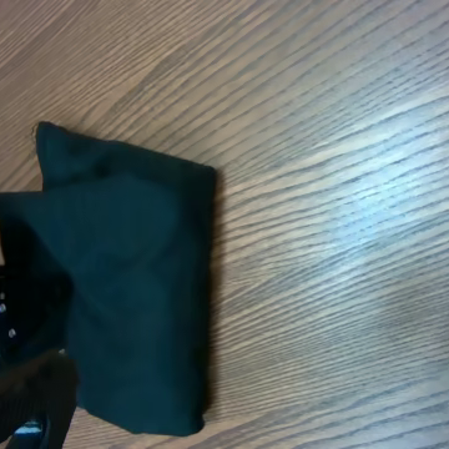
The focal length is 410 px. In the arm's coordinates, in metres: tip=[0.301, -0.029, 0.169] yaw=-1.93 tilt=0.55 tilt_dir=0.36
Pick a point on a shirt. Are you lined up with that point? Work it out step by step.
Shirt: at (125, 287)
Going straight down, the gripper lands at: (370, 272)
Offset right in the picture ~ -0.176 m
Offset up in the picture ~ -0.019 m
Picture right, in the arm's axes = (cos(yaw), sin(yaw)) = (cos(-1.93), sin(-1.93)) = (-0.352, -0.936)
Picture up, in the arm's axes = (-sin(yaw), cos(yaw)) = (0.936, -0.352)
Move = offset right * picture right + offset up * picture up = -0.176 * (-0.352, -0.936) + (-0.019) * (0.936, -0.352) = (0.044, 0.171) m
New position = tip + move = (0.301, -0.029) + (0.044, 0.171) = (0.345, 0.142) m
Length of the move = sqrt(0.044**2 + 0.171**2) = 0.177 m
Lined up (within 0.02 m)? 0.177 >= 0.02, so no
